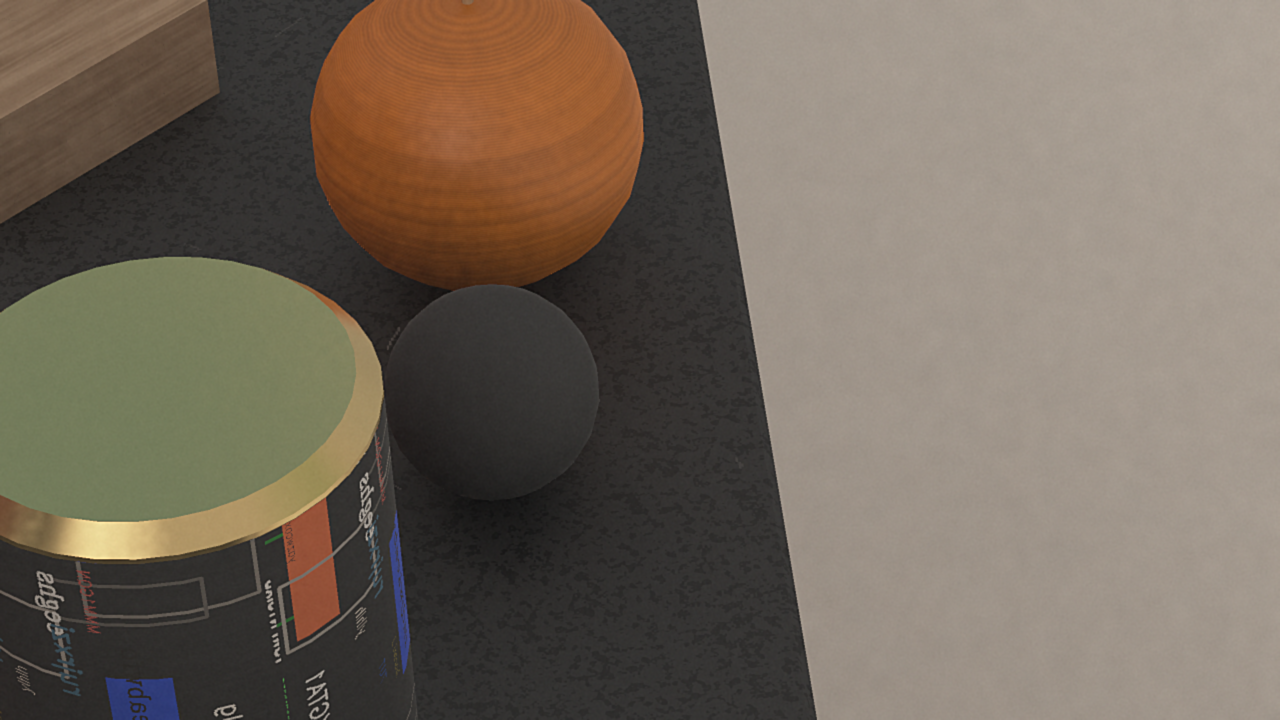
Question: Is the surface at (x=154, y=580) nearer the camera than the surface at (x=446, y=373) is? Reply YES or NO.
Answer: YES

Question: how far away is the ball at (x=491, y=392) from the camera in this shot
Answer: 66.3 cm

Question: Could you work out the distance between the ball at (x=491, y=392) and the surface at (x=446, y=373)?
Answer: 1.0 cm

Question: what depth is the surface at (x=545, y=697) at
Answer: 64.8 cm

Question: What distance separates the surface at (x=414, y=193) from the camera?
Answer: 70.4 cm

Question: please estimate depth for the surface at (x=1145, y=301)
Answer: 182.2 cm

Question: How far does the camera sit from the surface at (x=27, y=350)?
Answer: 55.8 cm

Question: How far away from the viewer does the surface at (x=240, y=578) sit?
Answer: 53.2 cm

